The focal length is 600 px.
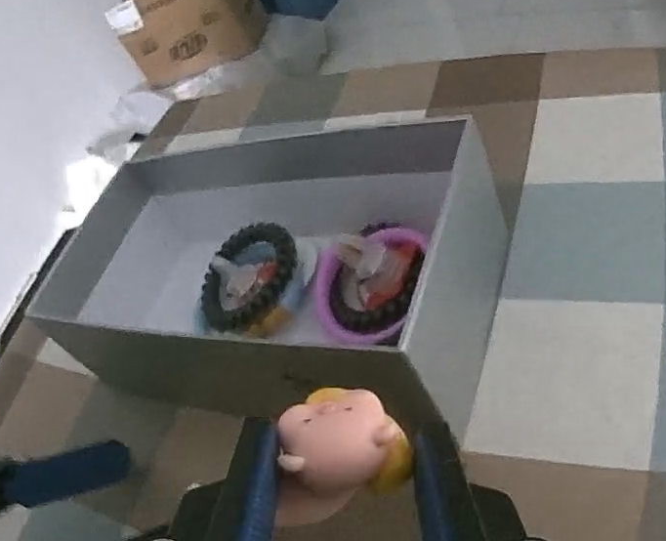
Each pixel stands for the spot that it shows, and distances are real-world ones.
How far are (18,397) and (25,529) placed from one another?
8.9 cm

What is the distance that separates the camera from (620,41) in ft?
3.100

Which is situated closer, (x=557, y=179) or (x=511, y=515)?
(x=511, y=515)

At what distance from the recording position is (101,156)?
112.3 centimetres

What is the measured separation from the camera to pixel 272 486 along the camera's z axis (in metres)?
0.104

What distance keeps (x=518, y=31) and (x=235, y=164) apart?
1.009 metres

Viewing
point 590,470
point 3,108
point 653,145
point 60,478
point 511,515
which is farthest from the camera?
point 3,108

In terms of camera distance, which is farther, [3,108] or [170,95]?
[170,95]

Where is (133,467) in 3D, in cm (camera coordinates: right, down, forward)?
(-8.8, 8.6, 24.6)

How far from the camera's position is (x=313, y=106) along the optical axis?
0.370 metres

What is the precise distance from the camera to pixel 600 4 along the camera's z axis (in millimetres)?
1042

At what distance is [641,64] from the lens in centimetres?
27.2

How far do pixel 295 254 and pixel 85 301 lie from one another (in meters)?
0.105

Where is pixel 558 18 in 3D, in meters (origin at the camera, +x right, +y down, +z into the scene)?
(0.445, -0.506, 1.068)

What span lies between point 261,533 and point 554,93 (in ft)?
0.880

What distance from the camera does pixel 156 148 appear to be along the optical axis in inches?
16.60

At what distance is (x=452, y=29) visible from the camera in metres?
1.177

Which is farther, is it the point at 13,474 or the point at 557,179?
the point at 557,179

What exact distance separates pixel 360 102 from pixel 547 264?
175mm

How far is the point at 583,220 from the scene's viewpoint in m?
0.230

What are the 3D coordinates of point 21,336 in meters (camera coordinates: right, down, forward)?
(-0.198, 0.041, 0.346)

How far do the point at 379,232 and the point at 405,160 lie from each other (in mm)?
34

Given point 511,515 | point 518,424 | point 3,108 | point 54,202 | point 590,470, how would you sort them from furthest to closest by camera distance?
point 54,202, point 3,108, point 518,424, point 590,470, point 511,515
